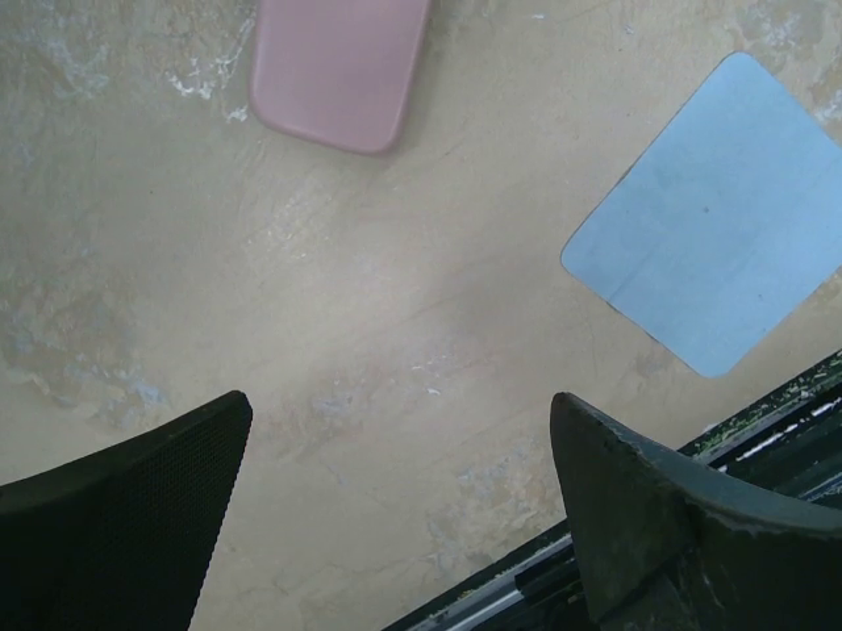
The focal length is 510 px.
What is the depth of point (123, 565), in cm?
8.6
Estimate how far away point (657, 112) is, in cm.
25.7
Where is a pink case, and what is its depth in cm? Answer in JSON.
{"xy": [334, 59], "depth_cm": 21.5}
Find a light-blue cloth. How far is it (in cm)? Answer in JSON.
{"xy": [717, 233], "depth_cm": 28.3}
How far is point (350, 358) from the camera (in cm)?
30.4
